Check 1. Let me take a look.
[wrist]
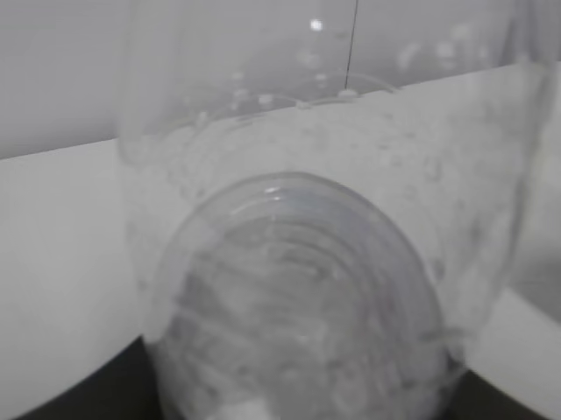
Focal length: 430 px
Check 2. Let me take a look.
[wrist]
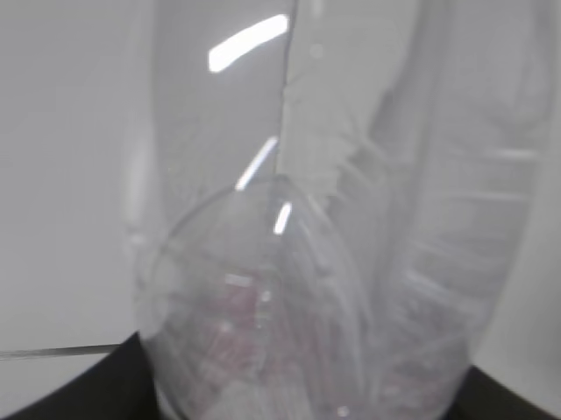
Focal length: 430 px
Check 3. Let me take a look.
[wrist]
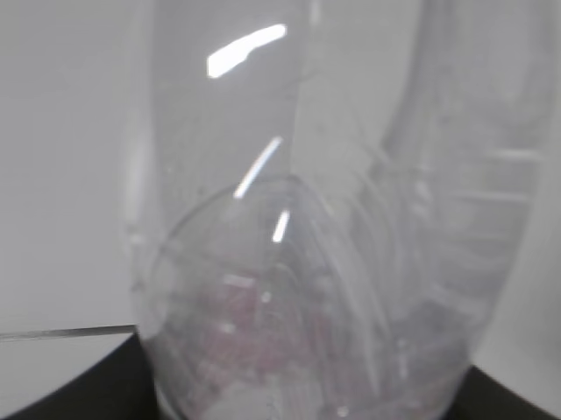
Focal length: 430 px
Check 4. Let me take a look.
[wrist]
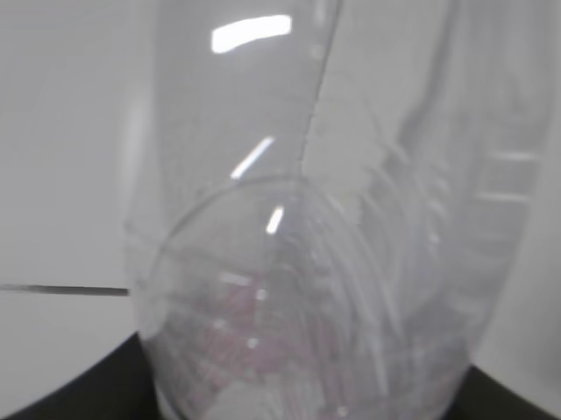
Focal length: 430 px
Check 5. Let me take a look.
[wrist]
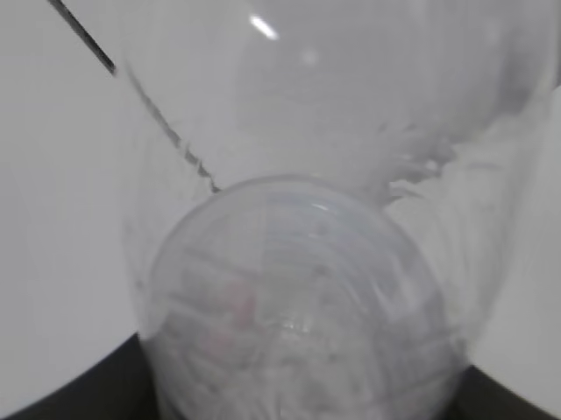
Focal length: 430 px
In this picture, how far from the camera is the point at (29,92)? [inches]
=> 12.2 in.
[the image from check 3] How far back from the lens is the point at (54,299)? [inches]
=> 13.0 in.
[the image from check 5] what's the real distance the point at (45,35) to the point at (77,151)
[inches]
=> 3.3 in.
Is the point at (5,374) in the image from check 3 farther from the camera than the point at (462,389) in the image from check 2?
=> Yes.
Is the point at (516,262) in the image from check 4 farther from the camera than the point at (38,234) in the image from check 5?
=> No.
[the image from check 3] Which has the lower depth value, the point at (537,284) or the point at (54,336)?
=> The point at (537,284).
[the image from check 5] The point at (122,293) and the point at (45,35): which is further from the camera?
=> The point at (122,293).
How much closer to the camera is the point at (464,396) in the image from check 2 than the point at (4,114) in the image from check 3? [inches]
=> 9.1 in.
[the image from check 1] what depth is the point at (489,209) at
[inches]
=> 13.0 in.
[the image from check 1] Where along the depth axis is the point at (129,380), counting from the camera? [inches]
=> 2.9 in.
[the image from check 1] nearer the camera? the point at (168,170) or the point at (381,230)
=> The point at (381,230).
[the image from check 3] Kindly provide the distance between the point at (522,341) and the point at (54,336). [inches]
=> 13.6 in.
